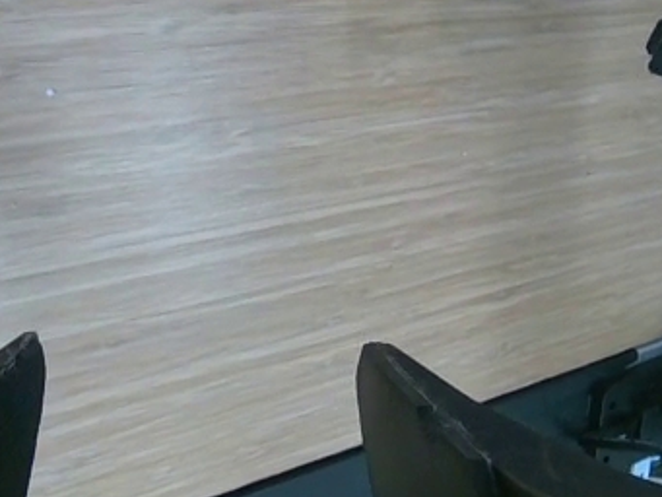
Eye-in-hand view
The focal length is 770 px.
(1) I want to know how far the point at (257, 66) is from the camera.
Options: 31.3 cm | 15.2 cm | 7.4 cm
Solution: 31.3 cm
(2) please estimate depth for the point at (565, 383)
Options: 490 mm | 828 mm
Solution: 490 mm
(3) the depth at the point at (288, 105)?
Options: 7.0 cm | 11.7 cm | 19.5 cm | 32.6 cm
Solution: 32.6 cm
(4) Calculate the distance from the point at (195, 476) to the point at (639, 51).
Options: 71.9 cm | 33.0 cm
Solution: 33.0 cm
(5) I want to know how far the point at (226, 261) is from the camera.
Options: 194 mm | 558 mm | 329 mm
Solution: 329 mm
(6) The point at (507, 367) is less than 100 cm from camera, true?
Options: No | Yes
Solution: Yes
